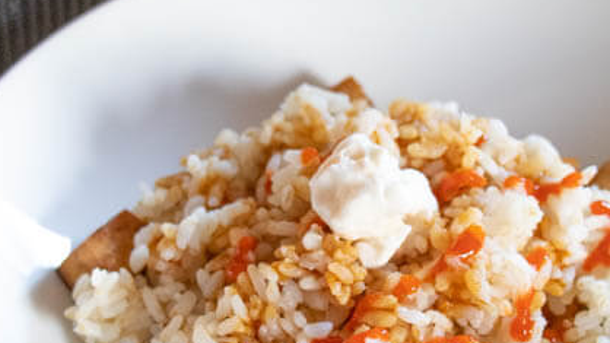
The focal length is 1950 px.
> What's the depth to the spot at pixel [526, 12]?
53.4 cm
> Estimate depth: the spot at pixel [10, 334].
45.5 cm
> Report the depth value at the white creamy sauce near [369, 197].
43.9 cm
> The spot at pixel [530, 89] and the rice mound: which one is nearer to the camera?
the rice mound
> The spot at pixel [353, 334] closer than 80 cm to the lens? (yes/no)
yes
> Give the 3D distance separating the rice mound near [390, 321] and the white creamy sauce near [369, 197].
2.8 cm
> I want to know how far the spot at pixel [530, 89] is from the spot at pixel [353, 334].
12.2 cm
